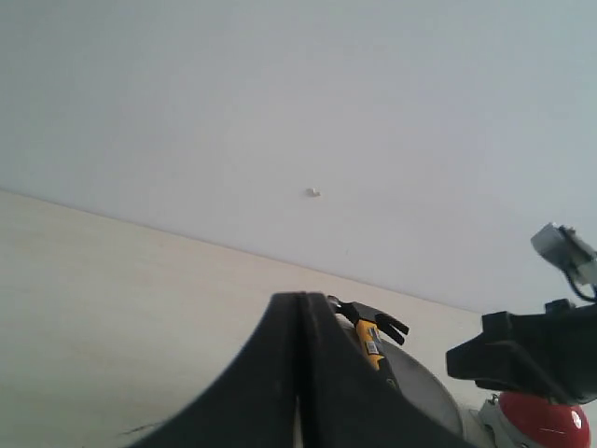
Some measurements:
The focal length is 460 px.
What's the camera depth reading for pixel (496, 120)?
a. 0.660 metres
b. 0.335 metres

a. 0.660 metres

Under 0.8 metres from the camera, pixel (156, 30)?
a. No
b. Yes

b. Yes

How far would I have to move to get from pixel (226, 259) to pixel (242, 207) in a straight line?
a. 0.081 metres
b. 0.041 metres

a. 0.081 metres

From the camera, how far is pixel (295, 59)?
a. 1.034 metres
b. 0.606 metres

b. 0.606 metres

